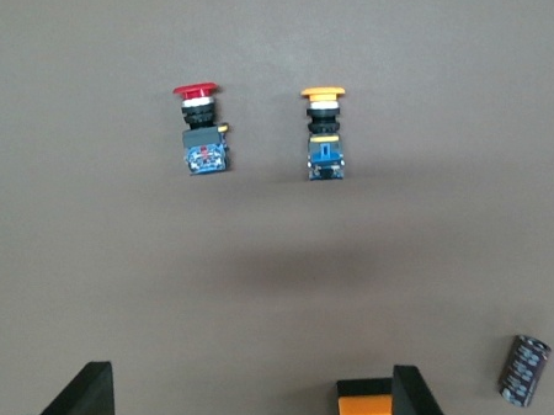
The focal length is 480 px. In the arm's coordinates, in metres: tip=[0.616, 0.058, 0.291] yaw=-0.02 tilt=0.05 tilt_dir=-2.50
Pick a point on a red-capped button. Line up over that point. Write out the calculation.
Red-capped button: at (202, 90)
Where the gripper would land: (287, 220)
Error right in the image ≈ -0.070 m
Error up in the image ≈ 0.120 m
Image right, in the arm's axes = (cos(yaw), sin(yaw)) = (cos(-0.02), sin(-0.02)) = (1.000, -0.020)
Image up, in the arm's axes = (-sin(yaw), cos(yaw)) = (0.020, 1.000)
Move = error right × image right + error up × image up = -0.070 × (1.000, -0.020) + 0.120 × (0.020, 1.000) = (-0.068, 0.121) m
New position = tip + move = (0.616, 0.058) + (-0.068, 0.121) = (0.548, 0.179) m
Distance to move = √((-0.068)² + 0.121²) = 0.139 m
Lined up before moving (within 0.02 m)? 0.139 ≥ 0.02, so no
